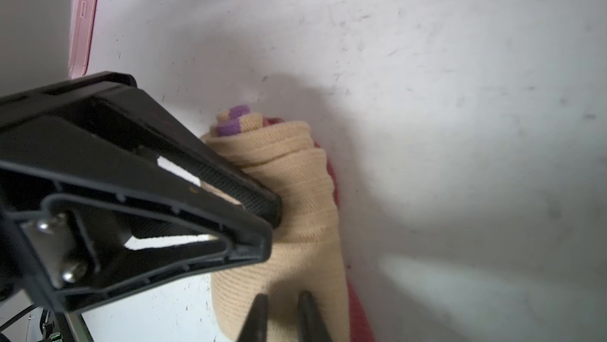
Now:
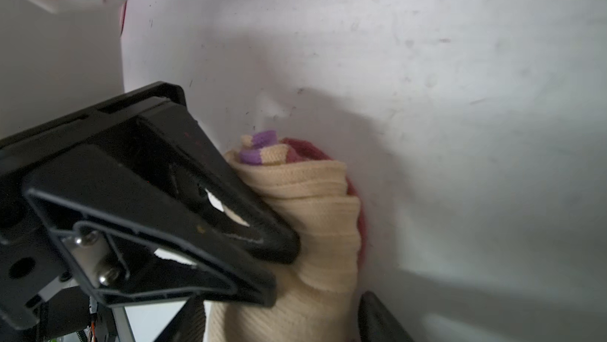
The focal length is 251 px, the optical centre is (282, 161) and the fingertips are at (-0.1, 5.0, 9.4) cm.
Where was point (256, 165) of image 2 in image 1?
[235, 134]
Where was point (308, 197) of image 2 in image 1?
[288, 153]
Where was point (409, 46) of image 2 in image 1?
[342, 25]
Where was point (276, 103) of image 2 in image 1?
[246, 93]
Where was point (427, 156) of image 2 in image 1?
[366, 101]
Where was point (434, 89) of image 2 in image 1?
[364, 51]
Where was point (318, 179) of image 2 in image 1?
[293, 136]
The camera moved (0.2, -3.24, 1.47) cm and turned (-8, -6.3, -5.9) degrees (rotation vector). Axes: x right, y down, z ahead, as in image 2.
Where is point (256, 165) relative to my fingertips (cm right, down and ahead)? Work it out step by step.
Same point in image 1: (235, 134)
Lens distortion: small
Without the rotation = (235, 134) rotated by (8, 6.3, 5.9) degrees = (267, 95)
Disparity in y = 95 − 165 = -70 px
Pixels from centre = 95 − 161 = -66 px
Depth = (focal length × move down − pixels from centre × move ahead) / disparity = (251 × (-3.24) − (-66) × 1.47) / (-70) = (-813.24 − (-97.02)) / (-70) = -716.22 / (-70) = 10.2 cm
Right of the camera = (x − centre x) × depth / focal length = (256 − 282) × 10.2 / 251 = -1.1 cm
Down from the camera = (y − centre y) × depth / focal length = (165 − 161) × 10.2 / 251 = 0.2 cm
From the fingertips = (right, down, depth) − fingertips = (-1.1, 0.2, 10.2) − (-0.1, 5.0, 9.4) = (-1.0, -4.8, 0.8) cm
Would the fingertips close on that exact spot? no
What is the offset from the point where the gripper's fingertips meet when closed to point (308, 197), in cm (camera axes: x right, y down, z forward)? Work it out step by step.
Same point in image 1: (288, 153)
Lens distortion: small
Without the rotation = (288, 153) rotated by (8, 6.3, 5.9) degrees = (319, 119)
Disparity in y = 119 − 197 = -78 px
Pixels from centre = 119 − 161 = -42 px
Depth = (focal length × move down − pixels from centre × move ahead) / disparity = (251 × (-3.24) − (-42) × 1.47) / (-78) = (-813.24 − (-61.74)) / (-78) = -751.5 / (-78) = 9.6 cm
Right of the camera = (x − centre x) × depth / focal length = (308 − 282) × 9.6 / 251 = 1.0 cm
Down from the camera = (y − centre y) × depth / focal length = (197 − 161) × 9.6 / 251 = 1.4 cm
From the fingertips = (right, down, depth) − fingertips = (1.0, 1.4, 9.6) − (-0.1, 5.0, 9.4) = (1.1, -3.6, 0.2) cm
Would the fingertips close on that exact spot? no
